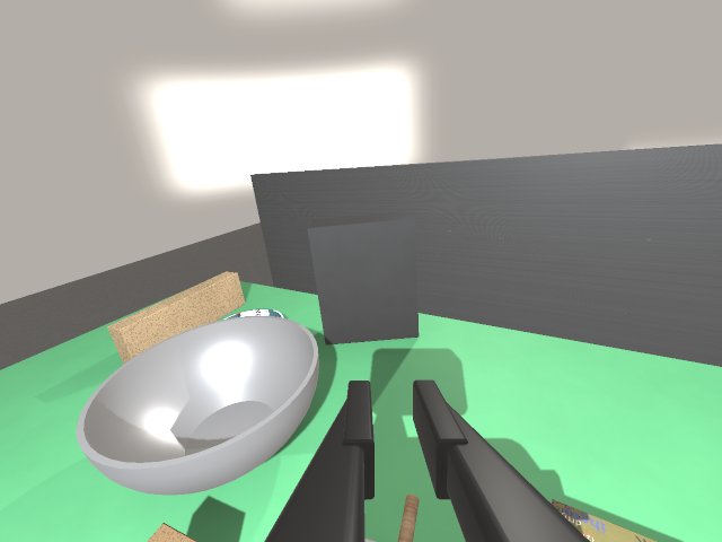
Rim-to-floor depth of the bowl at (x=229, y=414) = 8 cm
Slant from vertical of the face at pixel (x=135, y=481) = 9°
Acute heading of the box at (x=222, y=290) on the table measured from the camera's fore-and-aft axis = 28°
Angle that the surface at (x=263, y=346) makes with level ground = 64°
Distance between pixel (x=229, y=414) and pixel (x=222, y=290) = 27 cm
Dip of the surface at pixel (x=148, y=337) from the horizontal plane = 90°
